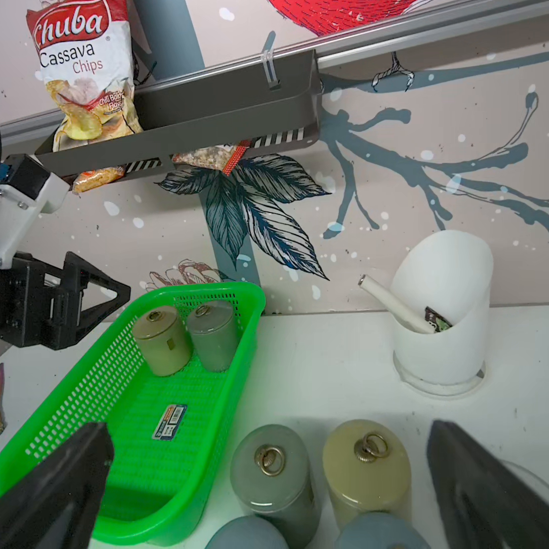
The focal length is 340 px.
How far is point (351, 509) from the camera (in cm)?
29.0
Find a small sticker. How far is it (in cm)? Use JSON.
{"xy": [166, 429], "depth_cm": 48.7}
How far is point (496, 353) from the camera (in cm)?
48.3
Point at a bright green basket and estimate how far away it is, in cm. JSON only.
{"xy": [163, 473], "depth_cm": 43.4}
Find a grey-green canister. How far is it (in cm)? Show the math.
Pixel: (272, 485)
Edge pixels: (237, 496), (311, 481)
Span in pixels = √((311 − 237)² + (496 − 481)²) = 76 px
Physical span ≈ 7.0 cm
Distance from the camera = focal length × physical span ÷ span in pixels = 340 × 7.0 ÷ 76 = 31.3 cm
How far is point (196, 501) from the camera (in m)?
0.352
